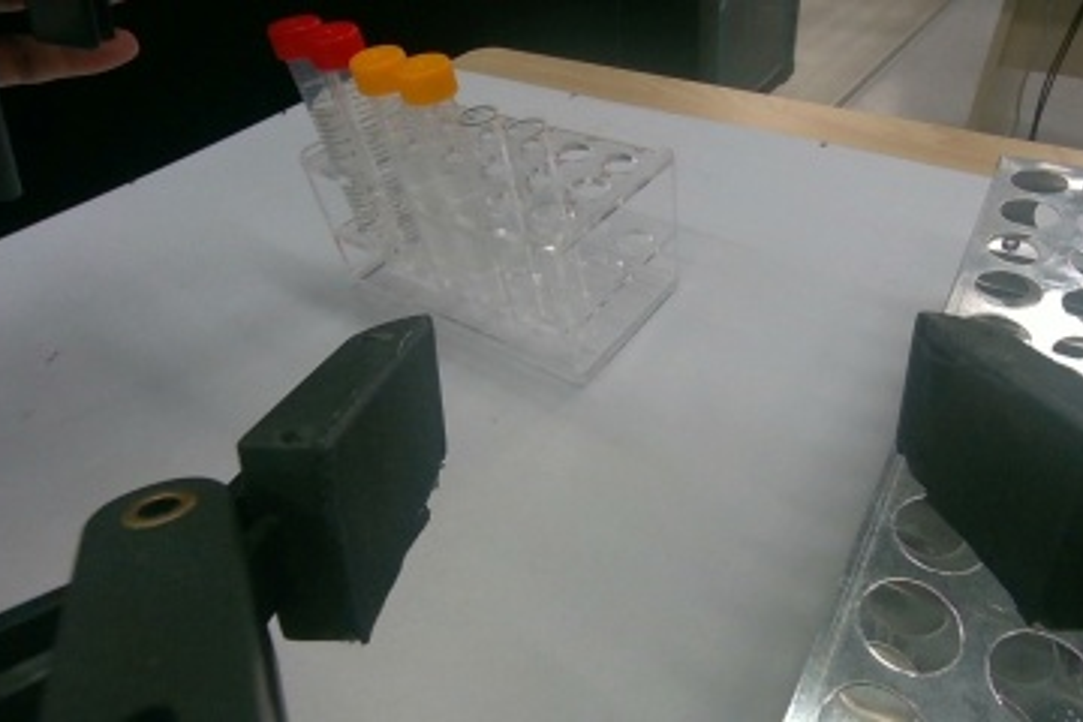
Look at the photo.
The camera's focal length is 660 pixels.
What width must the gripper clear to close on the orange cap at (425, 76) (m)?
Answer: About 0.020 meters, judging by the image.
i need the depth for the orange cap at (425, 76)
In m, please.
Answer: It's about 0.227 meters away.
